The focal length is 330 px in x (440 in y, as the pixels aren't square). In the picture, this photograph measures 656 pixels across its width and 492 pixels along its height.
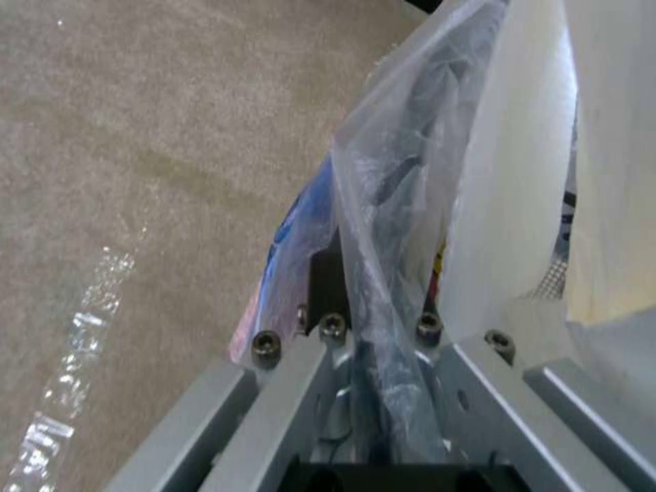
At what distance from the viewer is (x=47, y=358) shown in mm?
394

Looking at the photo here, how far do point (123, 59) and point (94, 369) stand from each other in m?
0.415

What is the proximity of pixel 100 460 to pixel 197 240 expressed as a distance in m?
0.242

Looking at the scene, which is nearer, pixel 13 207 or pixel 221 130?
pixel 13 207

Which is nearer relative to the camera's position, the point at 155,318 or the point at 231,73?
the point at 155,318

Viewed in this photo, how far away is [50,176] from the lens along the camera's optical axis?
47.0 cm

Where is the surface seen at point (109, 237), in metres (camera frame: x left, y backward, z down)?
(0.310, -0.469, -0.009)

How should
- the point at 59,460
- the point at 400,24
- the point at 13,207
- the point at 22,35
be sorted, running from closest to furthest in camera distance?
the point at 59,460, the point at 13,207, the point at 22,35, the point at 400,24

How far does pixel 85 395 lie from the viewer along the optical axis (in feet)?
1.289

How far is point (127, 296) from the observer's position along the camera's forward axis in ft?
1.476

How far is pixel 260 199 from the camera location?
0.585m

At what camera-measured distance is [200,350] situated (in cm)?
46.0

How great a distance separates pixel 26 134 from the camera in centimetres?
48.0

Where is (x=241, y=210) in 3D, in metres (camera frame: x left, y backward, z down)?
(0.146, -0.564, -0.046)

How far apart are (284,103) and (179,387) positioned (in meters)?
0.457

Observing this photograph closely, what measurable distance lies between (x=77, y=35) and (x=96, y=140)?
180 mm

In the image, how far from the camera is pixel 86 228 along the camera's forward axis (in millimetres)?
463

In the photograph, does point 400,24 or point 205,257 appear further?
point 400,24

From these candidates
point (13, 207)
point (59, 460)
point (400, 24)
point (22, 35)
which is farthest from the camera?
point (400, 24)

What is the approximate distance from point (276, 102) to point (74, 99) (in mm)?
343

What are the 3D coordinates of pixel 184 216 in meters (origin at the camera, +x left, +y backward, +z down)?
(0.225, -0.522, -0.034)

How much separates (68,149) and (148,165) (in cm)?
10.8

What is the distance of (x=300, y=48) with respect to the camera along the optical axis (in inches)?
30.63
